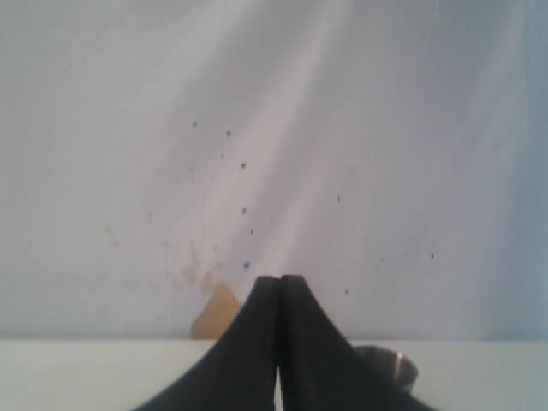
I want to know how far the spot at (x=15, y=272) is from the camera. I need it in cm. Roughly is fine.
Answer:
That's 66 cm.
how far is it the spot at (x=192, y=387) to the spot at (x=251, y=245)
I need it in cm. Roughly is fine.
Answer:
Straight line: 64 cm.
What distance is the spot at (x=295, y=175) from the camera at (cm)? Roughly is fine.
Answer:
That's 69 cm.
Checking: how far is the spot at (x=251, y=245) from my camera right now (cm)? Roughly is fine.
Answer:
That's 71 cm.
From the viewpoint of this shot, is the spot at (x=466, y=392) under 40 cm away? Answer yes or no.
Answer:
No
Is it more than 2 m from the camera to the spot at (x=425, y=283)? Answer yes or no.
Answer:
No
